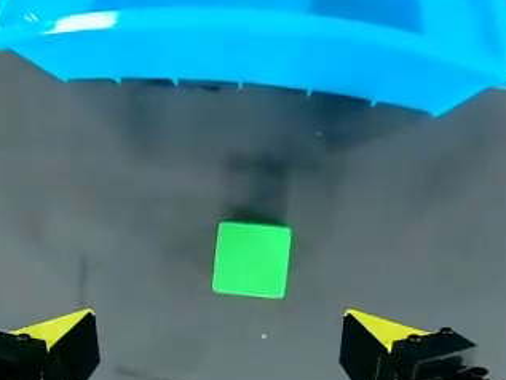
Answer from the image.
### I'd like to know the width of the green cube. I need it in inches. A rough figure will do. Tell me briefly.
From the image, the width of the green cube is estimated at 1 inch.

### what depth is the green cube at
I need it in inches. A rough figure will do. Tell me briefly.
From where the picture was taken, the green cube is about 5 inches away.

